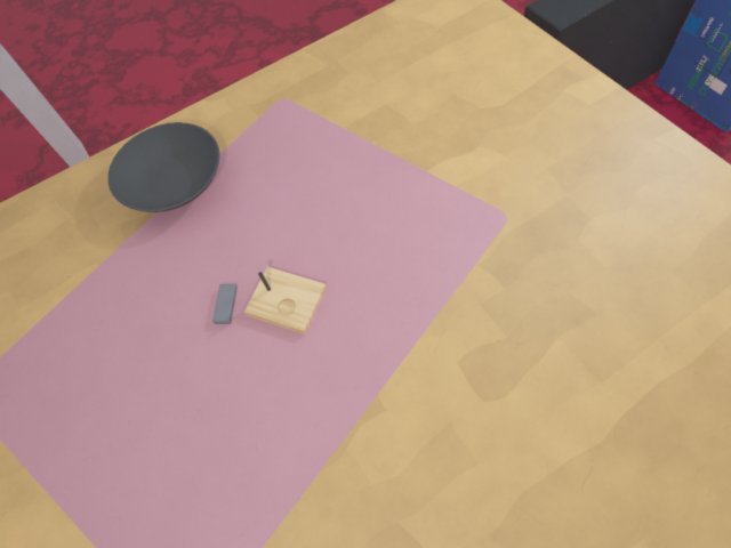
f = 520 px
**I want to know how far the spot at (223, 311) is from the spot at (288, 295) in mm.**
84 mm.

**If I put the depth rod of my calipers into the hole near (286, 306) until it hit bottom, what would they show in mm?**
6 mm.

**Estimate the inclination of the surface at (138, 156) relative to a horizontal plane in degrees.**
43°.

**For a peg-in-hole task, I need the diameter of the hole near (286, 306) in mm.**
23 mm.

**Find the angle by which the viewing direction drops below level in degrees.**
61°.

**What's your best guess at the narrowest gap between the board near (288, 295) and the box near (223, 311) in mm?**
17 mm.

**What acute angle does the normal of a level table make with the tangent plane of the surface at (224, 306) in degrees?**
89°.

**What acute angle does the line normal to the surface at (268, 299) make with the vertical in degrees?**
0°.

